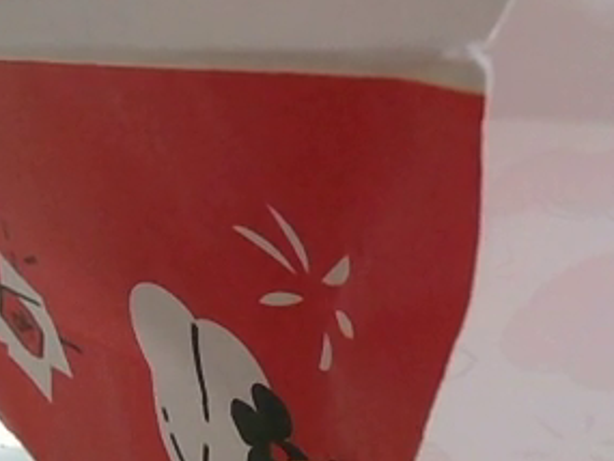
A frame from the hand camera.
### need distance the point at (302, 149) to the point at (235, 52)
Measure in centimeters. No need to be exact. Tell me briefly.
The direct distance between the point at (302, 149) and the point at (235, 52) works out to 1cm.

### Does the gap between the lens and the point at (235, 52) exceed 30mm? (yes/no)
yes

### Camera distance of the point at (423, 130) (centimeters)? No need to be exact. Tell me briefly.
The point at (423, 130) lies at roughly 6cm from the camera.

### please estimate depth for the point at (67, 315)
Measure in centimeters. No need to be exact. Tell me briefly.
In camera coordinates, the point at (67, 315) has a depth of 15cm.

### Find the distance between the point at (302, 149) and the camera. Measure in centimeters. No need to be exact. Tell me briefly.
The distance from the camera to the point at (302, 149) is 7cm.

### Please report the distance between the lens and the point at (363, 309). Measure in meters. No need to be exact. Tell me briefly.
The point at (363, 309) is at a depth of 0.08m.

